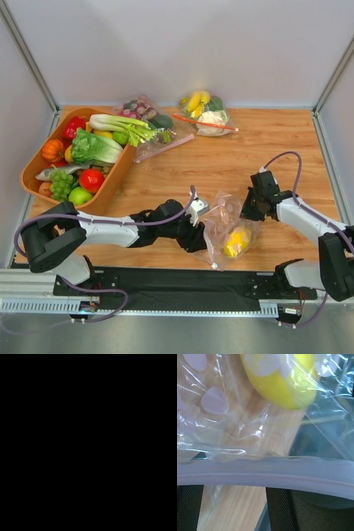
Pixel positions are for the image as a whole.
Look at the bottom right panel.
Q1. whats the distance gripper tips -> the pink zip strip @ (263, 478)
Answer in a sentence.
A1. From the fingertips, the distance to the pink zip strip @ (263, 478) comes to 5.5 centimeters.

